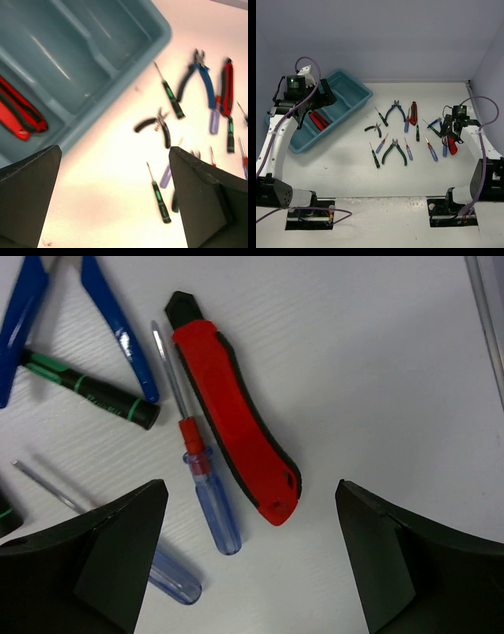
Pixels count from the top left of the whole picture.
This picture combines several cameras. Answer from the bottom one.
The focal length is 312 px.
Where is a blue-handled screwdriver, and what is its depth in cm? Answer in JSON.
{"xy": [209, 493], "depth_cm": 20.7}
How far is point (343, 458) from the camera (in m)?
0.223
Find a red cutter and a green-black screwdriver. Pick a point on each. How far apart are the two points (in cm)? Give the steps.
Red cutter: pixel (237, 412), depth ≈ 18.8 cm
Green-black screwdriver: pixel (87, 389), depth ≈ 18.1 cm
Difference in the image plane ≈ 8.9 cm
Depth difference = 18.8 - 18.1 = 0.7 cm
Distance = √(difference in the image plane² + depth difference²) = √(8.9² + 0.7²) = 8.9 cm
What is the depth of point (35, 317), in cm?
17.2
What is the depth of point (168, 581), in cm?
22.3
